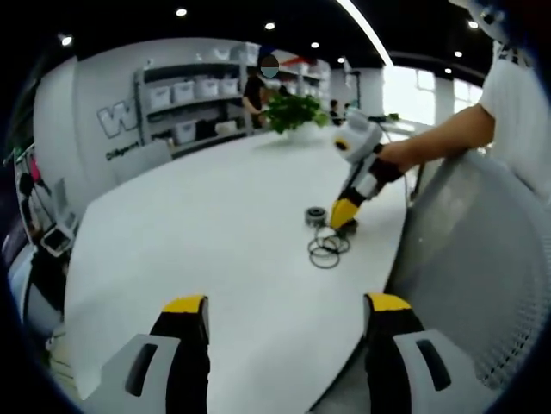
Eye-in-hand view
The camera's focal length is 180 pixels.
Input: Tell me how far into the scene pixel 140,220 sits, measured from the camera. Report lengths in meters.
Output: 0.385 m
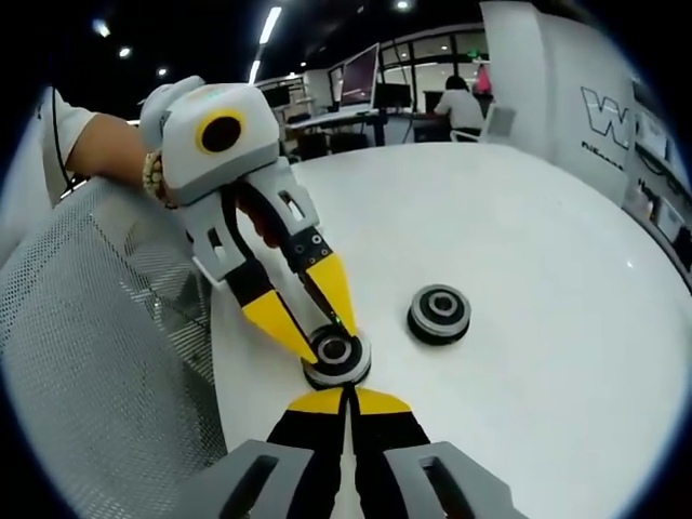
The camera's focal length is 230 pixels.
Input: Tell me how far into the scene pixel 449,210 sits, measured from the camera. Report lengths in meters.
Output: 0.277 m
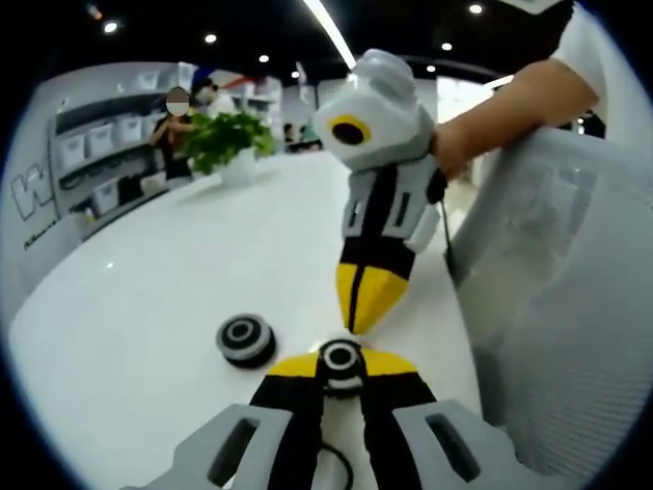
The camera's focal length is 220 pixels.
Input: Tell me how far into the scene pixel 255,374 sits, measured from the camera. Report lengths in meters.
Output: 0.129 m
